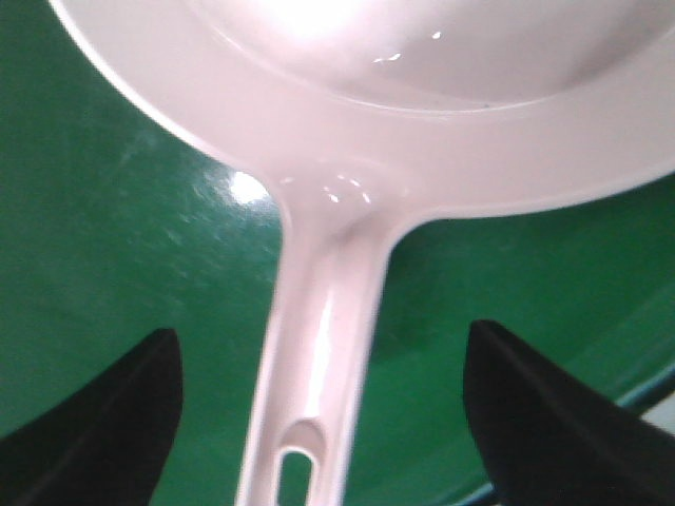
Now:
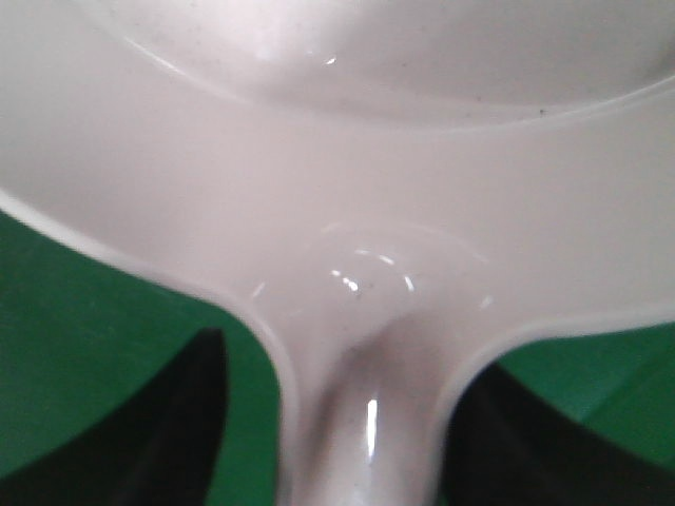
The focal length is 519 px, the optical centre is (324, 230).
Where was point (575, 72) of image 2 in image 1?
[502, 79]
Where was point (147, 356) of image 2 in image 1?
[177, 266]
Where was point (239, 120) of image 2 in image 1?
[271, 87]
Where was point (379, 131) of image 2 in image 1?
[366, 106]
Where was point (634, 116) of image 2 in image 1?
[538, 113]
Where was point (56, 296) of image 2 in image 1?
[117, 210]
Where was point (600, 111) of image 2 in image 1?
[517, 108]
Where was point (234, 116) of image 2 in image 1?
[268, 83]
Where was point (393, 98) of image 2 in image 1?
[379, 84]
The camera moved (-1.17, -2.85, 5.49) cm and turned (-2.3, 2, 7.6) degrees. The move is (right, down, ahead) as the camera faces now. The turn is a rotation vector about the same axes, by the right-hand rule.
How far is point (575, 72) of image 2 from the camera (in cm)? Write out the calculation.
Same point in image 1: (502, 79)
Lens distortion: small
With the camera's turn undone = (502, 79) rotated by (2.3, -2, -7.6) degrees = (461, 37)
Parallax in x = 461 - 575 = -114 px
Pixels from centre = 461 - 324 = 137 px
Depth = (focal length * move right - pixels from centre * move ahead) / parallax = (519 * (-1.17) - 137 * 5.49) / (-114) = (-607.23 - 752.13) / (-114) = -1359.36 / (-114) = 11.9 cm
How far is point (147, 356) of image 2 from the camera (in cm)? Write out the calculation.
Same point in image 1: (177, 266)
Lens distortion: small
With the camera's turn undone = (177, 266) rotated by (2.3, -2, -7.6) degrees = (162, 266)
Parallax in y = 266 - 356 = -90 px
Pixels from centre = 266 - 230 = 36 px
Depth = (focal length * move down - pixels from centre * move ahead) / parallax = (519 * (-2.85) - 36 * 5.49) / (-90) = (-1479.15 - 197.64) / (-90) = -1676.79 / (-90) = 18.6 cm
